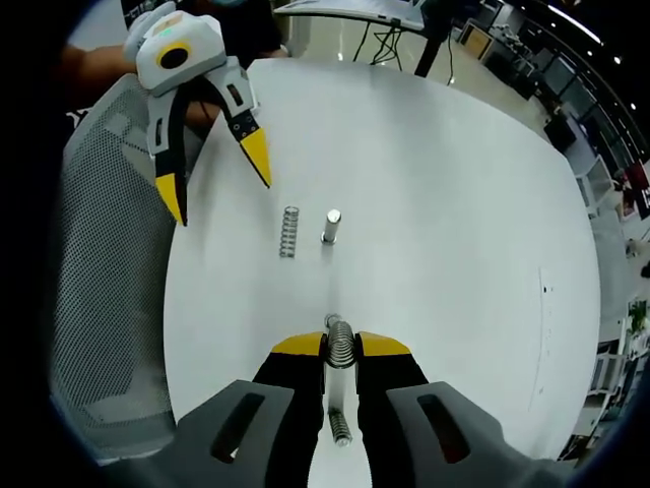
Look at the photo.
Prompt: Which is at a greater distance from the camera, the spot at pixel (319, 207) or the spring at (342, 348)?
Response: the spot at pixel (319, 207)

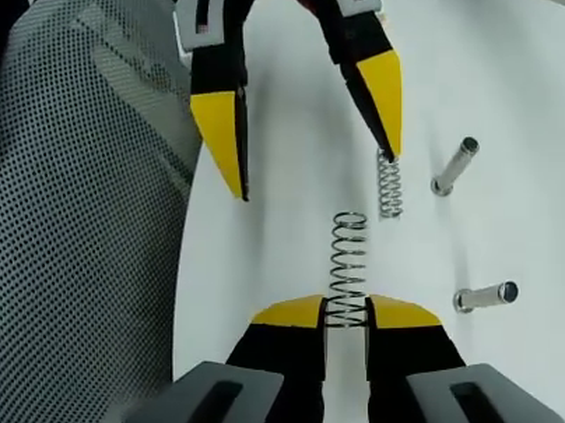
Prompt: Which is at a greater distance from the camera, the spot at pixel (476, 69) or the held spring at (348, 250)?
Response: the spot at pixel (476, 69)

